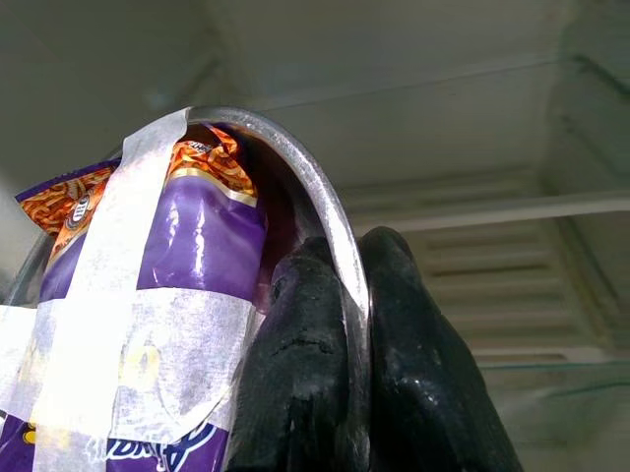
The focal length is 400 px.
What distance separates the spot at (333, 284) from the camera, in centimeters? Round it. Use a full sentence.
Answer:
Relative to the camera, the spot at (333, 284) sits at a depth of 7 centimeters.
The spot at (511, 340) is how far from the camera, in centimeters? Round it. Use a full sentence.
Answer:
The spot at (511, 340) sits 36 centimeters from the camera.
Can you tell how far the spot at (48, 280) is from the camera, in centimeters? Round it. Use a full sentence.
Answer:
Seen from the camera, the spot at (48, 280) lies at a depth of 12 centimeters.
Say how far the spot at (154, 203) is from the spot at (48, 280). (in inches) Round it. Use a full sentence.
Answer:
The distance of the spot at (154, 203) from the spot at (48, 280) is about 2 inches.
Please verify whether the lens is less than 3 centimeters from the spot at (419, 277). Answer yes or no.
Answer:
no
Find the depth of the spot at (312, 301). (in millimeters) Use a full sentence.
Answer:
The spot at (312, 301) is at a depth of 68 millimeters.
